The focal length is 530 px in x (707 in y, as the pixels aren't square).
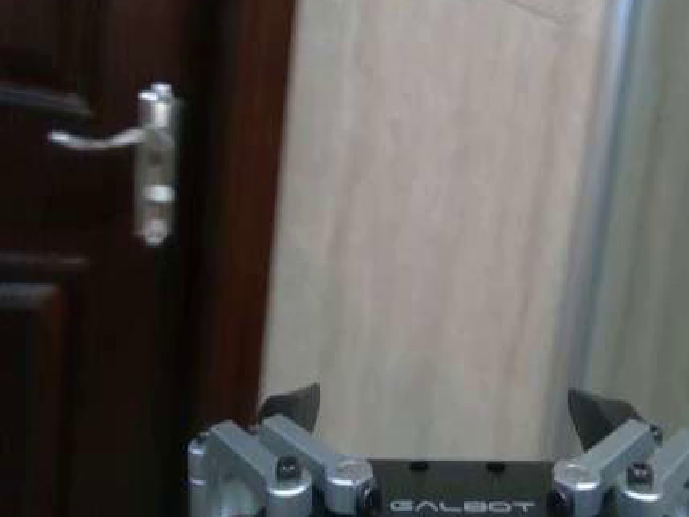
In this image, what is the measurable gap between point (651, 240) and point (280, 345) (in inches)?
20.21

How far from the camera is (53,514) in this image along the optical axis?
27.08 inches

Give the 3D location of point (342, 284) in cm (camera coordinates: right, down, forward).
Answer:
(0.1, 2.3, 65.5)

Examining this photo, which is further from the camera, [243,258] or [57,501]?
[57,501]

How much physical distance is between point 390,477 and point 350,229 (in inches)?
20.17

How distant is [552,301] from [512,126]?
0.736 feet

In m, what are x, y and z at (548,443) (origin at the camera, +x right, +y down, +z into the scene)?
(0.326, 0.222, 0.803)

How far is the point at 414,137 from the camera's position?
65.7cm

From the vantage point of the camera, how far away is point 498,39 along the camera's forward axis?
2.226ft

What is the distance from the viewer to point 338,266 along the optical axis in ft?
2.135

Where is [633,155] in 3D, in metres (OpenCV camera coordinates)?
(0.427, -0.114, 0.714)

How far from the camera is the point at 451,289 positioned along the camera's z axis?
0.711 metres

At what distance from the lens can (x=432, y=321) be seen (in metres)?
0.709

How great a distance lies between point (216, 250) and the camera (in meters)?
0.596

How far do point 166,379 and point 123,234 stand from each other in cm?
14.6

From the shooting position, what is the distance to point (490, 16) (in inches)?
26.36

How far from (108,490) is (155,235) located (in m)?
0.247

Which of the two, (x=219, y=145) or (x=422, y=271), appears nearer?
(x=219, y=145)

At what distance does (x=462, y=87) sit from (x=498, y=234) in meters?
0.167

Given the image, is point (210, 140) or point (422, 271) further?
point (422, 271)

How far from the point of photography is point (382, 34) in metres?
0.622
